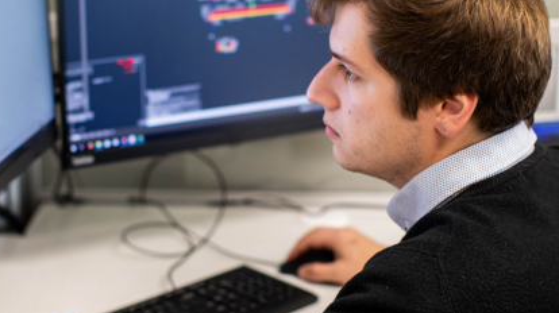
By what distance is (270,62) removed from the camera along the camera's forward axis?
4.32ft

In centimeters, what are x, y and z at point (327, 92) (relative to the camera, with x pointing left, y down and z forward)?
(-6, -8, 92)

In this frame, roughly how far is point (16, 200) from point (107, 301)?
332mm

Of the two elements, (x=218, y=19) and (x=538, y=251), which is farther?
(x=218, y=19)

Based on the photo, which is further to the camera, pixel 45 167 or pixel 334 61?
pixel 45 167

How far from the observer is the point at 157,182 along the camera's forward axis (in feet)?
5.03

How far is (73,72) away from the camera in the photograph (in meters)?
1.17

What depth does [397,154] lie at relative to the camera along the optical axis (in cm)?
87

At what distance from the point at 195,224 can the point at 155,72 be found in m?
0.30

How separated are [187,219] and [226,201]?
0.11 meters

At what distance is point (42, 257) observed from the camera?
3.97 feet

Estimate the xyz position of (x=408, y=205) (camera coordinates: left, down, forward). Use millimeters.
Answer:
(-150, 58, 884)

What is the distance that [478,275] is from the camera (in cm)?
67

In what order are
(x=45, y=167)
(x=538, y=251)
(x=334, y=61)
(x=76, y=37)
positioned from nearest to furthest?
(x=538, y=251), (x=334, y=61), (x=76, y=37), (x=45, y=167)

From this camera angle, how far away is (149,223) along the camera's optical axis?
1368mm

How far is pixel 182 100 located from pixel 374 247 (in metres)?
0.40

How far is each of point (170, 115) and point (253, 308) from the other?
38 cm

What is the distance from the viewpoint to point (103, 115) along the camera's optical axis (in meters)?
1.20

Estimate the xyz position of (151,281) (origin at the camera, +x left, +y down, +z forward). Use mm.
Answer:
(196, 192, 1149)

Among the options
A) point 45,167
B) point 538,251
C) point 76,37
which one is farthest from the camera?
point 45,167

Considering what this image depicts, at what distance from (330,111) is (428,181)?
161 millimetres

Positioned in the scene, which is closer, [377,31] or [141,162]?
[377,31]

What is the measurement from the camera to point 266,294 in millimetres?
1082
